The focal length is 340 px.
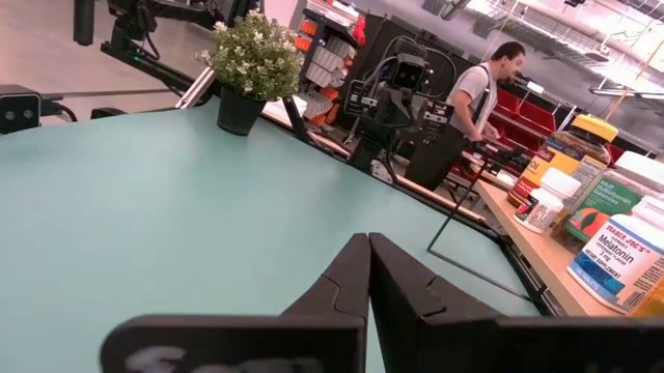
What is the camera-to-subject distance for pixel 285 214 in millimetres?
462

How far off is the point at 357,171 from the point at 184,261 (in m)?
0.508

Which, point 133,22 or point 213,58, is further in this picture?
point 133,22

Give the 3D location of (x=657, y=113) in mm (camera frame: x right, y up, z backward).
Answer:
(3846, 887, -3930)

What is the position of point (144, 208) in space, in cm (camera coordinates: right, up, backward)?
(-19.7, -2.2, -34.8)

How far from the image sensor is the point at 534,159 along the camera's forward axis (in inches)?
16.86

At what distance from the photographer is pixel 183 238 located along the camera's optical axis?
13.17 inches

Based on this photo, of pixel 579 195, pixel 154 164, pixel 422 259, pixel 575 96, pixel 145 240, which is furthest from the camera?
pixel 575 96

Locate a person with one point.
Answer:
[482, 88]

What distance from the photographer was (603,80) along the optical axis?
3.967 m

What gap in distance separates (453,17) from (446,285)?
4895 millimetres

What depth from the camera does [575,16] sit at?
3.729 m

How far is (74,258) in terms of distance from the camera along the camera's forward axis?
0.261 m

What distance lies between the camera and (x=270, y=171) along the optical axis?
563mm

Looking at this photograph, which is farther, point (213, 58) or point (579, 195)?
point (213, 58)

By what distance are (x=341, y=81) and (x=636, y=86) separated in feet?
11.864

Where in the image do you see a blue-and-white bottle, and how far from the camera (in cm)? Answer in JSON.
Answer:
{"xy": [619, 258], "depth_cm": 24.2}

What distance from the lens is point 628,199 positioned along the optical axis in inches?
12.56

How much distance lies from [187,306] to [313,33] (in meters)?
2.582
